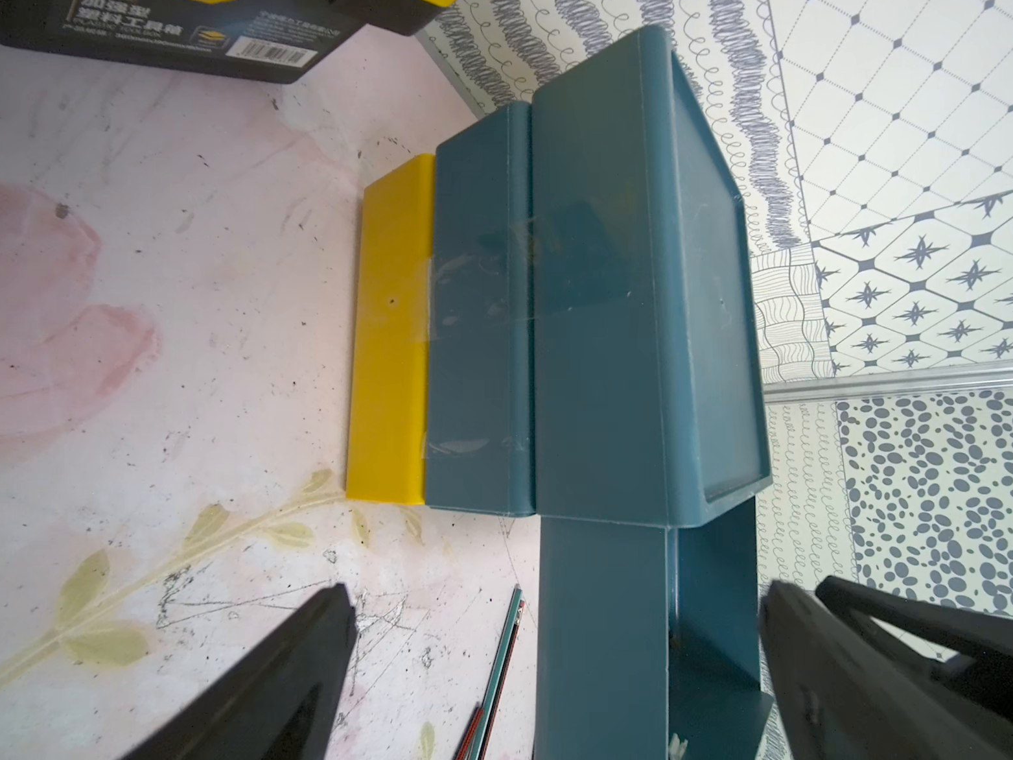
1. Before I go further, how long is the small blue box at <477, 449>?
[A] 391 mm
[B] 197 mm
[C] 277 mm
B
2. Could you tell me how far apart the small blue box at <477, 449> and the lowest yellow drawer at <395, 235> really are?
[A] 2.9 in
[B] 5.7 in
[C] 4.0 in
B
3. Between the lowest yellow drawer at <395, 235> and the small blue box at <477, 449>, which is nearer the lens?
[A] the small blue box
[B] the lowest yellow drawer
A
